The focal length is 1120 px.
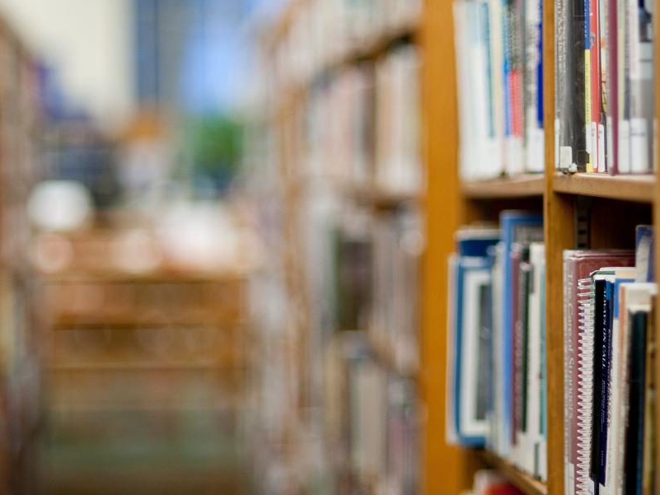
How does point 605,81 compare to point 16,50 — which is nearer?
point 605,81

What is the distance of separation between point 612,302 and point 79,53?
32.1 feet

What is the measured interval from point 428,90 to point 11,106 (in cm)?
372

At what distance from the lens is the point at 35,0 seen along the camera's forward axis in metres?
10.6

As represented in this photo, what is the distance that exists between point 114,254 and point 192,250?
56 cm

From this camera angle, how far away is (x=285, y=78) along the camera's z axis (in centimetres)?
551

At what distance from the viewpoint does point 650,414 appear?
1.23 meters

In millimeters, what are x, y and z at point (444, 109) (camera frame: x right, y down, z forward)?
(239, -289, 2314)

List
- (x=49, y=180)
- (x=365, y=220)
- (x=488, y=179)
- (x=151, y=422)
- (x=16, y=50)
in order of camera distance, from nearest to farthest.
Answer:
(x=488, y=179) → (x=365, y=220) → (x=16, y=50) → (x=151, y=422) → (x=49, y=180)

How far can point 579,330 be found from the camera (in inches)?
57.1

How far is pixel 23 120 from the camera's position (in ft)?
20.1

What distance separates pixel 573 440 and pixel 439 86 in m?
1.03

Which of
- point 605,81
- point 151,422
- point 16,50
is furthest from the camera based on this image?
point 151,422

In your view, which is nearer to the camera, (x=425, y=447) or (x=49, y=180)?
(x=425, y=447)

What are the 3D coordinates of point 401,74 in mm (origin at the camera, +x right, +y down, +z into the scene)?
(173, -418, 2673)

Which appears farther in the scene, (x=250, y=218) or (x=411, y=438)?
(x=250, y=218)

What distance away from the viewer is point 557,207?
1551 millimetres

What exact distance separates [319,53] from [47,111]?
19.2ft

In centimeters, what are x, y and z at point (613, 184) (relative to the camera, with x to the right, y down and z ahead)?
(34, -8, 131)

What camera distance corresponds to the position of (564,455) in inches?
60.4

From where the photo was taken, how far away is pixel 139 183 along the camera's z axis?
9.75 metres

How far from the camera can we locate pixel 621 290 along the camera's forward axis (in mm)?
1276

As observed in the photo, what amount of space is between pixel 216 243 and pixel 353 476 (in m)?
5.25
